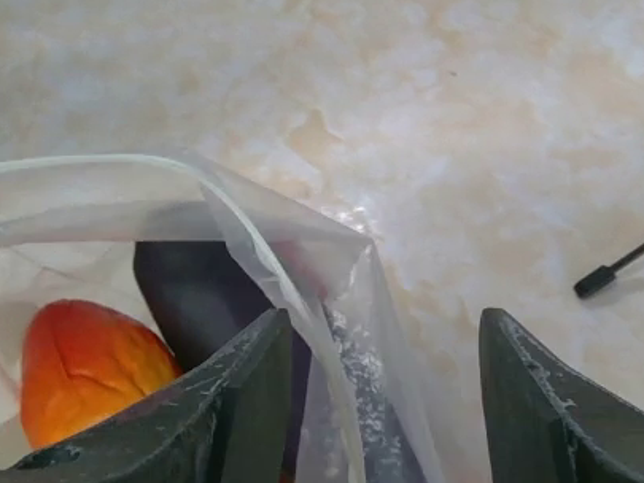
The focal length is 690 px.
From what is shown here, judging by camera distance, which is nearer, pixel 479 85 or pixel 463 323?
pixel 463 323

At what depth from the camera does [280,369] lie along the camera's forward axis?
0.433 ft

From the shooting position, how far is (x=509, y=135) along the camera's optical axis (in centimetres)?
39.9

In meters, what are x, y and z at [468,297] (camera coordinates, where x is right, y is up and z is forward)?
(0.080, -0.031, 0.369)

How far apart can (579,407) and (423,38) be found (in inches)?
15.02

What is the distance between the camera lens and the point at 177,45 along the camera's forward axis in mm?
474

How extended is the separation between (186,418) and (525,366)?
0.166 ft

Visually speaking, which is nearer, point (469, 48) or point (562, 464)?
point (562, 464)

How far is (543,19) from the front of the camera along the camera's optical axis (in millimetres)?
424

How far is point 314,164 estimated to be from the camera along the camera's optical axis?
419 millimetres

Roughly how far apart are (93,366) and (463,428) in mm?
203

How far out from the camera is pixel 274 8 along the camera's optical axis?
470 mm

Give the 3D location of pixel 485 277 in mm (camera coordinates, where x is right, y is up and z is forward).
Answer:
(90, -20, 370)

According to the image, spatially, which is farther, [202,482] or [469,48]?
[469,48]

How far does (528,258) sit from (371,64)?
16.2cm

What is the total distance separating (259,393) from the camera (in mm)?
111

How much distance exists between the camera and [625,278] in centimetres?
35.4

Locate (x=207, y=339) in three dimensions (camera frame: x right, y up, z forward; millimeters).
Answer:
(-35, -30, 220)

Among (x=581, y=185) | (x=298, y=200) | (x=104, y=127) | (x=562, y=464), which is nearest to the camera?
(x=562, y=464)

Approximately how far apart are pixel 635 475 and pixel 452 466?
29.8 cm

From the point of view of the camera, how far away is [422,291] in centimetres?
37.5

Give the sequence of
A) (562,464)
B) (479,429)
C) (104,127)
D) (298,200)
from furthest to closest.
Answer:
(104,127) → (298,200) → (479,429) → (562,464)

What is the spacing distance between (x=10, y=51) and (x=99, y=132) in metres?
0.105
